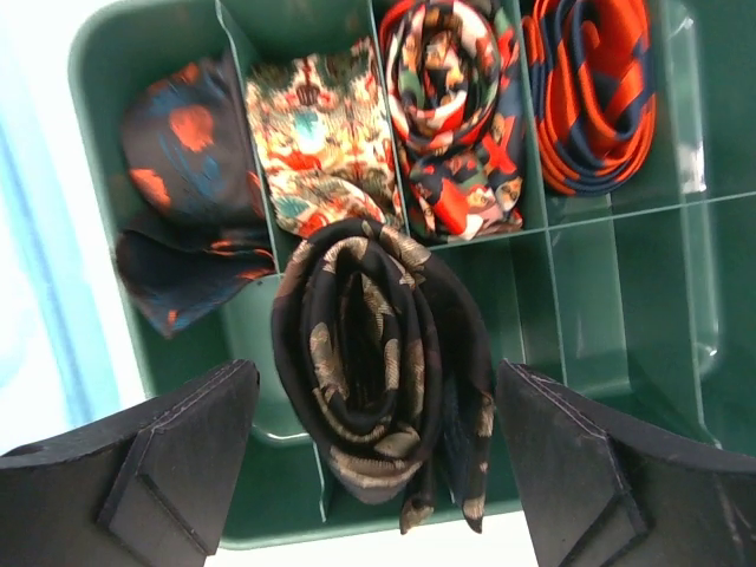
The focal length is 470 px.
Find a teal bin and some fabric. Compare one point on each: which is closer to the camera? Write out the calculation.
Teal bin: at (620, 294), depth ~ 27.2 cm
Fabric: at (382, 351), depth ~ 16.3 cm
Compare the depths: 16.3 < 27.2
Closer to the camera: fabric
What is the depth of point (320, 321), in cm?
15.4
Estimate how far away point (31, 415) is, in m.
0.289
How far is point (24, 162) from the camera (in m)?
0.264
